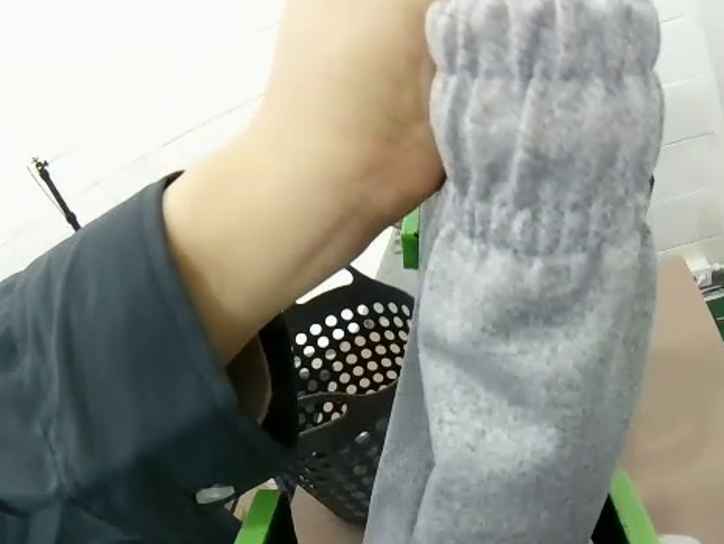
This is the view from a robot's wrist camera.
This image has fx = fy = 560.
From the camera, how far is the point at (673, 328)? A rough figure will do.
0.7 m

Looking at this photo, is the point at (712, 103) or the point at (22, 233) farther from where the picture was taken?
the point at (22, 233)

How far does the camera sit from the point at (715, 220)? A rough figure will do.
1.6 m

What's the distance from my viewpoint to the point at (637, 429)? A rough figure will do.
0.6 m

